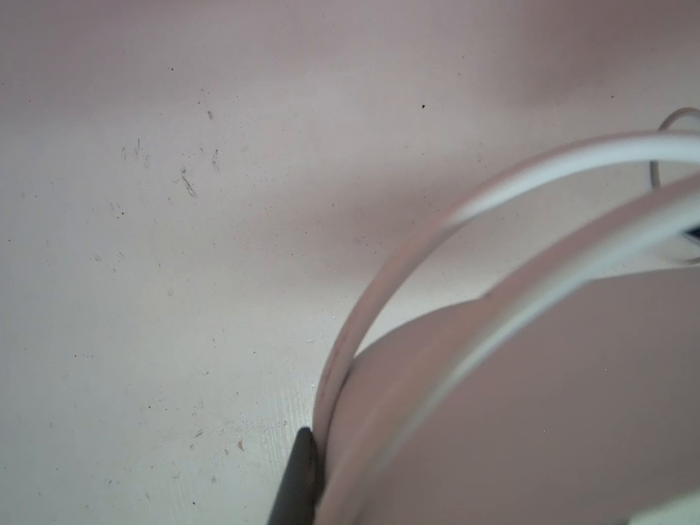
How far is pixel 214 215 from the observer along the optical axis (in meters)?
0.254

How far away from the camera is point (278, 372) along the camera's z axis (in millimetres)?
272

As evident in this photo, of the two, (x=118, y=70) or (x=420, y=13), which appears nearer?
(x=118, y=70)

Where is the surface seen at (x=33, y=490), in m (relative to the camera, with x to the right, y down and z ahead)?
(-0.252, 0.170, 0.251)

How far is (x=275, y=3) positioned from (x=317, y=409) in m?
0.272

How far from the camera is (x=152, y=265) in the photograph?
0.250 meters

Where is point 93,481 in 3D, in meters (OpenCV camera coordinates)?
(-0.207, 0.165, 0.258)

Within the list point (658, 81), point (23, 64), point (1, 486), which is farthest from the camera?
point (658, 81)

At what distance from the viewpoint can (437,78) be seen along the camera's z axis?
0.270m

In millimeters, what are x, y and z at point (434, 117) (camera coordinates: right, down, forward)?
(65, -107, 273)

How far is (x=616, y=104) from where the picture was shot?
0.294 m

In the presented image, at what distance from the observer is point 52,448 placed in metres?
0.251

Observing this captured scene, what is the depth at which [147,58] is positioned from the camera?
0.779 ft

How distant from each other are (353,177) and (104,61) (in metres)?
0.201

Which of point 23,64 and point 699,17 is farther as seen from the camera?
point 699,17

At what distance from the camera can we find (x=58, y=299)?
242 millimetres

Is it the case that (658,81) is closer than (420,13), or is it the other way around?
(420,13)

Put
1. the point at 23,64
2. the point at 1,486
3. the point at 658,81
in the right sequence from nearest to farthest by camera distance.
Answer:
the point at 23,64, the point at 1,486, the point at 658,81

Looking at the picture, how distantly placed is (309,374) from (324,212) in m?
0.123

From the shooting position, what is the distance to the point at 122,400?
25.6 cm

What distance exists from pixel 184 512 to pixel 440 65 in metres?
0.394

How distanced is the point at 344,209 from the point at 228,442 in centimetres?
20.0

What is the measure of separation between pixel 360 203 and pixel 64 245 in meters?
0.228
